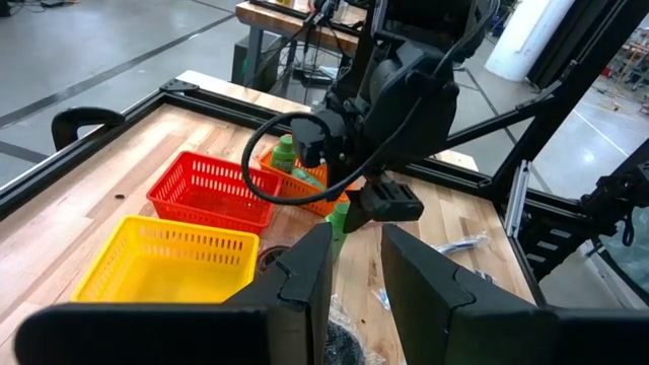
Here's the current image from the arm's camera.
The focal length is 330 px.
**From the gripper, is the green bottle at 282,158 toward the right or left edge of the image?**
left

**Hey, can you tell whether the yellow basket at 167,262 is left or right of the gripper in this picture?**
left

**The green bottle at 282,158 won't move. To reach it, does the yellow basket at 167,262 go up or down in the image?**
up

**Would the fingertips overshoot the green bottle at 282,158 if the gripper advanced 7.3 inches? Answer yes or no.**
no

